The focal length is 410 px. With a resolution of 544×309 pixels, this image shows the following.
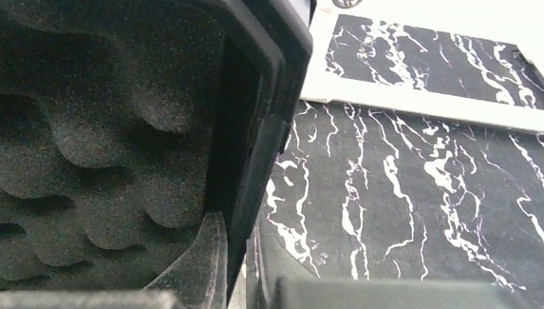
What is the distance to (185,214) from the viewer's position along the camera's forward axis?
0.431 feet

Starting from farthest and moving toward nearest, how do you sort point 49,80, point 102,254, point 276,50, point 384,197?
point 384,197
point 102,254
point 49,80
point 276,50

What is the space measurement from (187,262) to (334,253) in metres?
0.27

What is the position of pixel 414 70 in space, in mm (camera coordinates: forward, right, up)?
(557, 186, 109)

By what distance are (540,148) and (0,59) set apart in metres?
0.56

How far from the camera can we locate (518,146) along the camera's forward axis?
0.49 m

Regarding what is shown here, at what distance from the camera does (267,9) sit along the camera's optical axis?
0.08 m

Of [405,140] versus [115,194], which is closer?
[115,194]

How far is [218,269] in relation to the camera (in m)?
0.09

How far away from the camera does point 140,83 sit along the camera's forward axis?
10.4cm

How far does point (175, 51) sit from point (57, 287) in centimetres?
12.9

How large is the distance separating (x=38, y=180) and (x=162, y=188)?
1.67 inches

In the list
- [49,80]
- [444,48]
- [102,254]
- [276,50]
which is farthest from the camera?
[444,48]

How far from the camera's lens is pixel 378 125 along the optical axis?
0.47 metres

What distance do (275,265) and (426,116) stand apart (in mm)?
444

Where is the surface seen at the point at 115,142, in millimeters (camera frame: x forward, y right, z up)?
(118, -46, 4)

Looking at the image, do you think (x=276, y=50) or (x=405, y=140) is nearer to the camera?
(x=276, y=50)

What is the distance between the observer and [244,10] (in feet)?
0.25

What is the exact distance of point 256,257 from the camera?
0.325ft

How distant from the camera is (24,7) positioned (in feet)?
0.30

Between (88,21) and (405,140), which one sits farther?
(405,140)

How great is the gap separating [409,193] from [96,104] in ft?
1.16

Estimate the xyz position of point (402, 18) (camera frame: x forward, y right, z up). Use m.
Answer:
(0.635, 0.193, 0.202)
